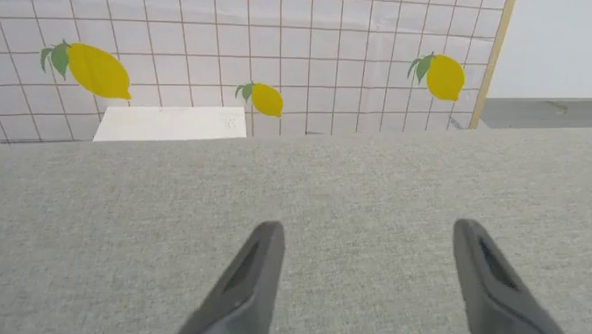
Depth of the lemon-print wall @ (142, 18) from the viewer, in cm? 69.5 centimeters
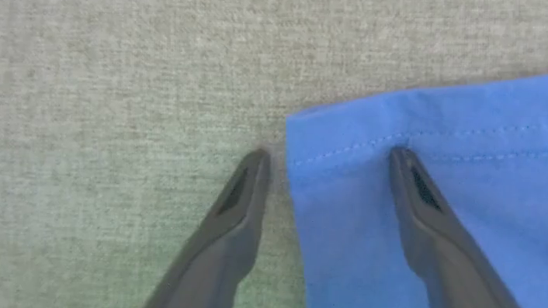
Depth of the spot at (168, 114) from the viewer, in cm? 12.2 centimeters
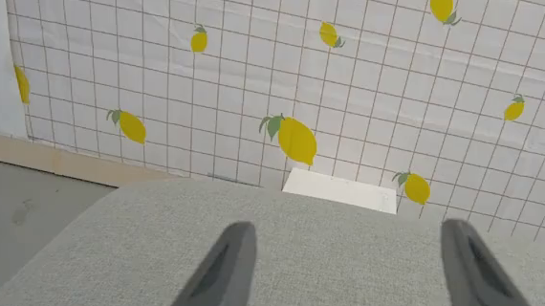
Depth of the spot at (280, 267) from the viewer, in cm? 34.4 centimeters
